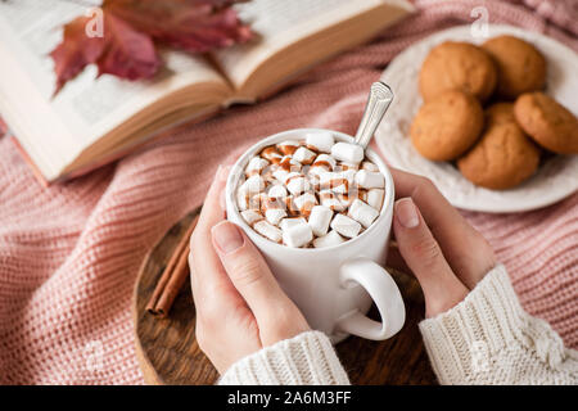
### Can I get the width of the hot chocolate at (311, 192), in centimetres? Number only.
7.5

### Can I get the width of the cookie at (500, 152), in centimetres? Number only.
6.0

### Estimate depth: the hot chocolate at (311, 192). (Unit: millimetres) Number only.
446

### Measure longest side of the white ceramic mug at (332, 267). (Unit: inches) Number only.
4.6

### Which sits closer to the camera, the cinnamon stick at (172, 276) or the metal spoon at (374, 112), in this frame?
metal spoon

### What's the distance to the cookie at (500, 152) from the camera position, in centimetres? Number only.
61.5

